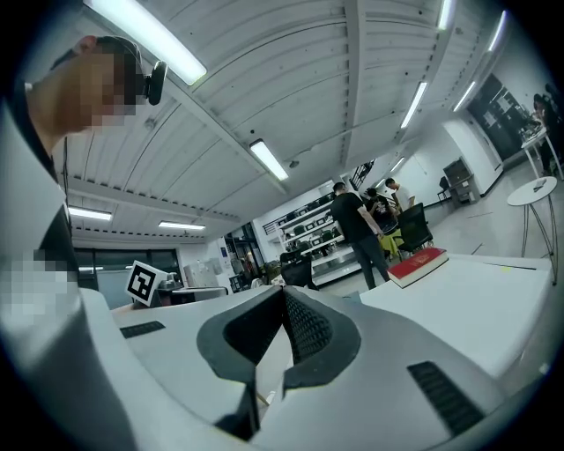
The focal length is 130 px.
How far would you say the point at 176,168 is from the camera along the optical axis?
67.29 inches

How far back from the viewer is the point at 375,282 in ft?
6.549

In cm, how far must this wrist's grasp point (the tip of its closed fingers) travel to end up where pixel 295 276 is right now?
170.8

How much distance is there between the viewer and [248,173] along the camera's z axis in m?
2.626

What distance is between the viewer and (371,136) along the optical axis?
8.799 ft

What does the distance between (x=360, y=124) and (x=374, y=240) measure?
7.331 ft

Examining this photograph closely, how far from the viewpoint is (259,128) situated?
5.661ft

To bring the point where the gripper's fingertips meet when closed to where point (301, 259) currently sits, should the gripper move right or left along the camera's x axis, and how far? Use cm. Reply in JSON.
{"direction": "right", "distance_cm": 25.9}

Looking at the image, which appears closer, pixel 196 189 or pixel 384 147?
pixel 196 189

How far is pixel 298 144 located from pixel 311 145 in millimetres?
349

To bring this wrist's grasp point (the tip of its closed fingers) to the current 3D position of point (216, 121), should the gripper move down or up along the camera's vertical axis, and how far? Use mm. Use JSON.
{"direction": "up", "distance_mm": 1165}

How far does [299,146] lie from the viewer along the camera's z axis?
242.1 cm

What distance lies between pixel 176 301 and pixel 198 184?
269.5 centimetres

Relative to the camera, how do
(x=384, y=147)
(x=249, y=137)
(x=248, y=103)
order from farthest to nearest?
(x=384, y=147)
(x=249, y=137)
(x=248, y=103)

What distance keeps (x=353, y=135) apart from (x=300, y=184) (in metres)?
2.013

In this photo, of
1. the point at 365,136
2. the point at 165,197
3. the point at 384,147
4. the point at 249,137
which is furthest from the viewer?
the point at 384,147

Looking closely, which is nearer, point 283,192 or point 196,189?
point 196,189

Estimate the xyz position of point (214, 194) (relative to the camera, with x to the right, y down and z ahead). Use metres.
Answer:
(-1.546, -0.616, 2.790)

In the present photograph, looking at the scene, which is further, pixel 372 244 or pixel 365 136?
pixel 365 136

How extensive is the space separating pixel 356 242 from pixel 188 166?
9.140 feet

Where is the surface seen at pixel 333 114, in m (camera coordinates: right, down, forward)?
(0.875, -1.850, 1.870)

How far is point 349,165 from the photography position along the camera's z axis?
3530 millimetres

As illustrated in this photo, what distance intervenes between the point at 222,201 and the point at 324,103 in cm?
296.2

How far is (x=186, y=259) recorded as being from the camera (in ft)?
12.930

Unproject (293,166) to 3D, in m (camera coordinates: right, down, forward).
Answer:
(0.181, -1.009, 2.316)

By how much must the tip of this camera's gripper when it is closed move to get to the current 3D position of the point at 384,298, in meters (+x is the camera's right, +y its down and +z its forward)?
(0.442, 0.276, 0.336)

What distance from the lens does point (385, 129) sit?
2518 millimetres
